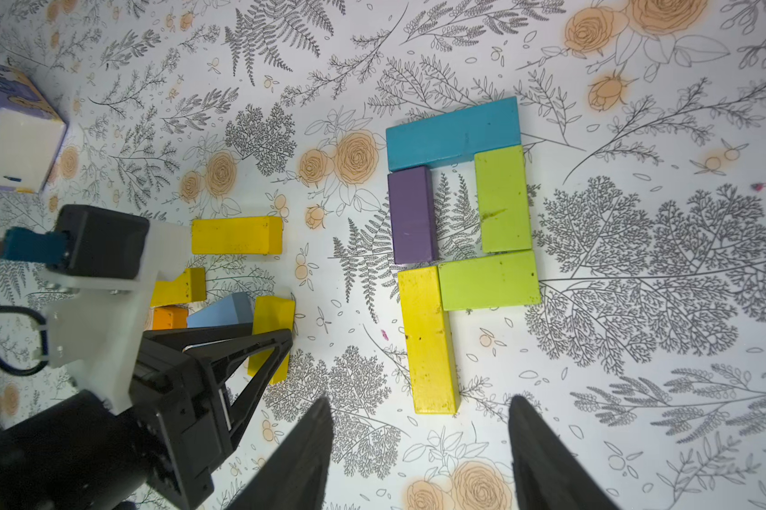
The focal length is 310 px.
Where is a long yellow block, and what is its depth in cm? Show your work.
Location: (428, 345)
Opposite edges: (406, 345), (451, 339)
Apparent size = sqrt((451 - 406)^2 + (345 - 339)^2) = 45 px
Real size: about 3.1 cm
Distance from the camera = focal length * real size / apparent size = 310 * 3.1 / 45 = 21.4 cm
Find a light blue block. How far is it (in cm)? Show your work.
Location: (437, 141)
Opposite edges: (387, 154), (519, 121)
Apparent size = sqrt((519 - 387)^2 + (154 - 121)^2) = 136 px
Real size: about 8.9 cm
Distance from the camera = focal length * real size / apparent size = 310 * 8.9 / 136 = 20.3 cm
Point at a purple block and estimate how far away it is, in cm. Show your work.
Location: (410, 184)
Opposite edges: (408, 169), (416, 262)
Apparent size = sqrt((416 - 408)^2 + (262 - 169)^2) = 93 px
Real size: about 6.1 cm
Distance from the camera = focal length * real size / apparent size = 310 * 6.1 / 93 = 20.3 cm
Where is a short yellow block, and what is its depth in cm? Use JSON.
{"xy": [182, 290], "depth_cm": 28.1}
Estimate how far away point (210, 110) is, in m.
0.301
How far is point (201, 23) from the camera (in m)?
0.310
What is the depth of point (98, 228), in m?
0.140
